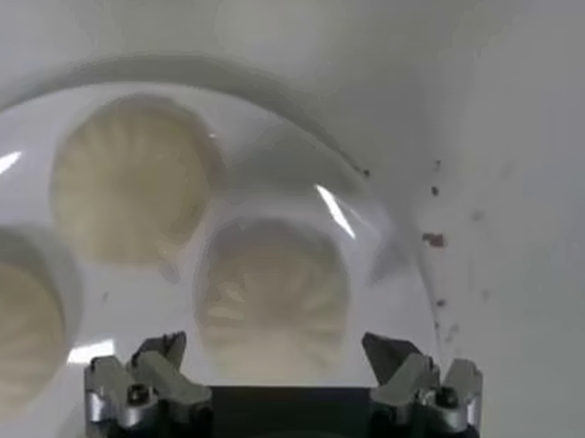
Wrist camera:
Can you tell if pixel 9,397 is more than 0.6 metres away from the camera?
No
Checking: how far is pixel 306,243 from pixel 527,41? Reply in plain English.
Looks like 0.192 metres.
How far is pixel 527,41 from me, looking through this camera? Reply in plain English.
It's 0.311 metres away.
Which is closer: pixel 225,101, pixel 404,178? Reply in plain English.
Pixel 225,101 is closer to the camera.
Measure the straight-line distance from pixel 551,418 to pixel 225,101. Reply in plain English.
They're about 0.280 metres apart.
